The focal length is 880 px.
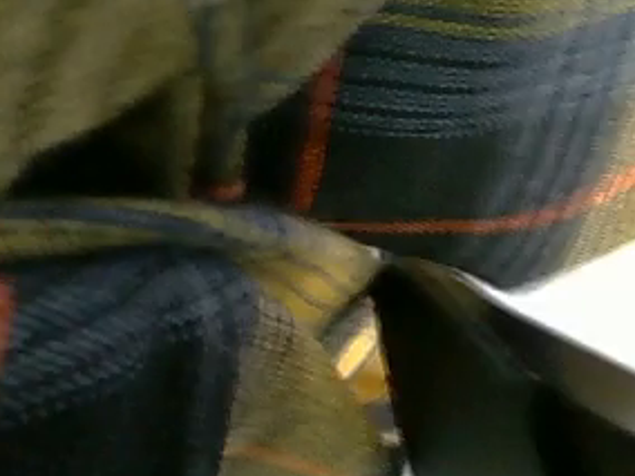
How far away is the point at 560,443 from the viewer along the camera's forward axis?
80mm

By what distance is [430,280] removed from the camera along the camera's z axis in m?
0.127

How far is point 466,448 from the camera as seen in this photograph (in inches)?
4.14

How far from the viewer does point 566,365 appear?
0.098m

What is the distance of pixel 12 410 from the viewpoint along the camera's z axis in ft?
0.234

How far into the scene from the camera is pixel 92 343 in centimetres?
7.7
